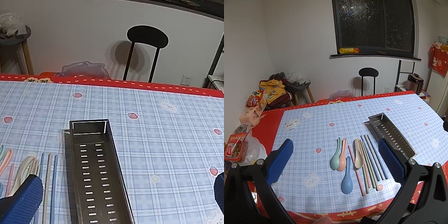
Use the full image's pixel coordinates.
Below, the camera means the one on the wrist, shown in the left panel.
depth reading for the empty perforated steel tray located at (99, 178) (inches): 17
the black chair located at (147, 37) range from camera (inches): 46
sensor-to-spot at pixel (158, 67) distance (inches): 60
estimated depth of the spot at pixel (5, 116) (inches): 21
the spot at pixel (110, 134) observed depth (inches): 19
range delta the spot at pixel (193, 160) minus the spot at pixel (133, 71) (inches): -40
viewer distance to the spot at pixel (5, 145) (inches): 18
